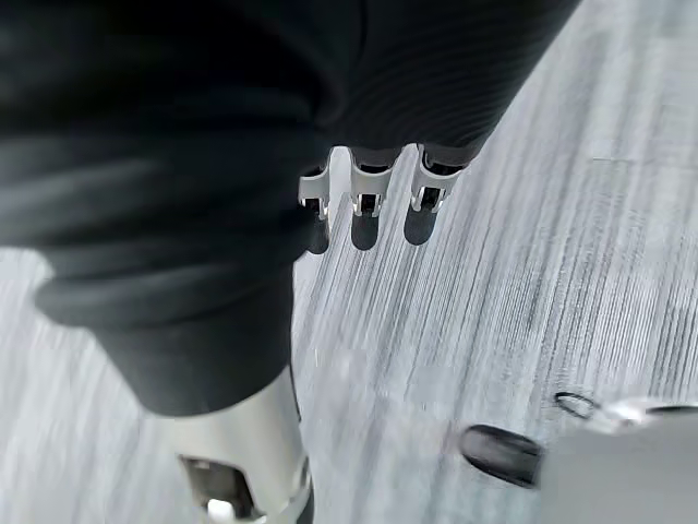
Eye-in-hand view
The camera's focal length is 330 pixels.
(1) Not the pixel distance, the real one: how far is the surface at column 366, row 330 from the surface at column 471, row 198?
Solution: About 29.1cm.
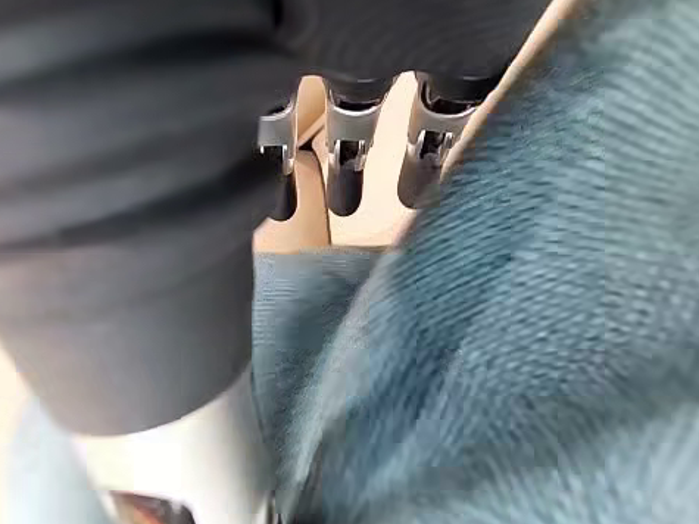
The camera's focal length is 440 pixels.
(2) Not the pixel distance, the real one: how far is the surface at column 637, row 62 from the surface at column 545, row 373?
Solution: About 7.4cm.
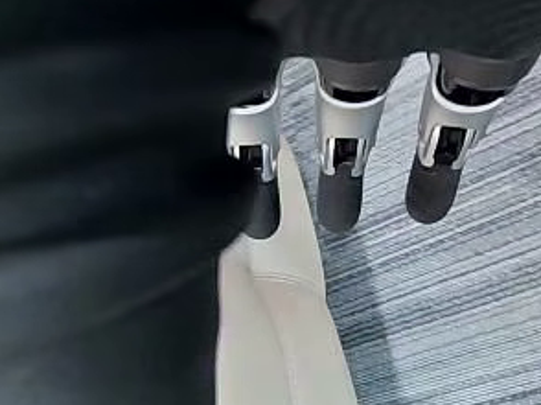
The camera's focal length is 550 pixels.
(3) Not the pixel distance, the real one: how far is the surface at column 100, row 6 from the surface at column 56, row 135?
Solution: About 1.1cm.
